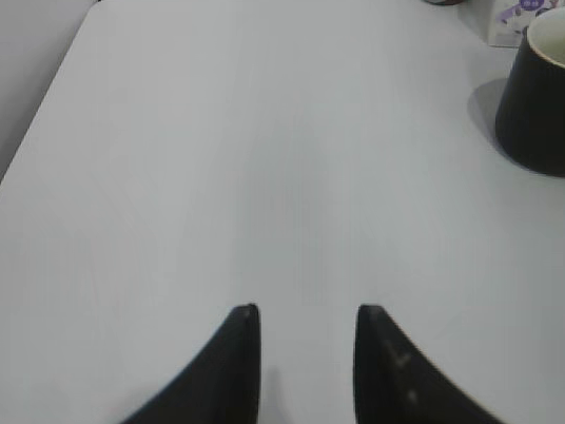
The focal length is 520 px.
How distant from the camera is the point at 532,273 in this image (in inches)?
12.48

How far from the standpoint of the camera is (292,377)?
29.1 cm

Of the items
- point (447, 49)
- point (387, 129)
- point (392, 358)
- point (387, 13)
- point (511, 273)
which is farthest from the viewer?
point (387, 13)

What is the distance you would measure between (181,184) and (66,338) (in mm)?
137

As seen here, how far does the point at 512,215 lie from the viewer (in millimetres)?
347

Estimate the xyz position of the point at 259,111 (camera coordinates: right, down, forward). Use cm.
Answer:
(-2.0, -8.8, 45.1)

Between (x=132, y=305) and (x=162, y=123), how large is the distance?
0.594ft

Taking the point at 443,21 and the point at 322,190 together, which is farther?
the point at 443,21

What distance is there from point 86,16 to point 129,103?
0.620 feet

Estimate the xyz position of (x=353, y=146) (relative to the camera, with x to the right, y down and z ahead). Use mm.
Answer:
(57, -52, 410)

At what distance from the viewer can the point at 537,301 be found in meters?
0.305

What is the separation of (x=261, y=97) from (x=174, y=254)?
178 millimetres

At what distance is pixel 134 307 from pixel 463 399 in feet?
0.925

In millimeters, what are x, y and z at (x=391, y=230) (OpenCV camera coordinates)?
(74, 12, 350)

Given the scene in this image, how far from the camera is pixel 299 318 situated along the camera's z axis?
1.031 ft

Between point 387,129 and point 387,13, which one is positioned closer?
point 387,129

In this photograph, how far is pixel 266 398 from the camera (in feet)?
0.936

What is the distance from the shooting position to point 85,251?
0.367m

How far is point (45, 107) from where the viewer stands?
48.6 cm

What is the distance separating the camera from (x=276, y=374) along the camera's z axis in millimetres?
293

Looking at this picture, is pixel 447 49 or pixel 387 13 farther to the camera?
pixel 387 13

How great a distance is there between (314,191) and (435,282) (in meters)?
0.110

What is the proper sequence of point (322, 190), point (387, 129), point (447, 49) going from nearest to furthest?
point (322, 190) < point (387, 129) < point (447, 49)
